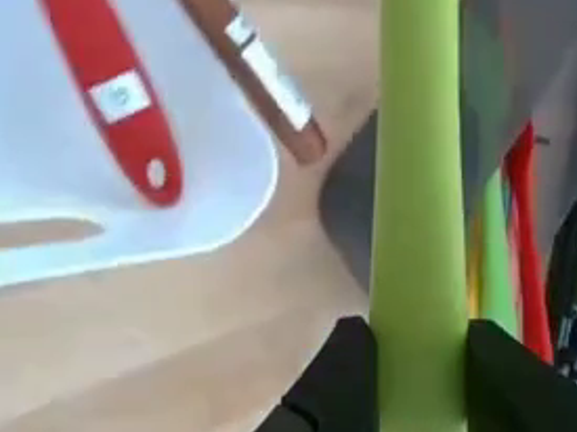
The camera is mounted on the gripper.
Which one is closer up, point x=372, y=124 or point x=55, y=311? Point x=55, y=311.
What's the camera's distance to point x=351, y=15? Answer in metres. Around 0.304m.
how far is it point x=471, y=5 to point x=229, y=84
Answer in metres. Around 0.209m.
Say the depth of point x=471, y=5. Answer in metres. Around 0.349m.
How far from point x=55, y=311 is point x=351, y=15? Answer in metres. Around 0.175m.
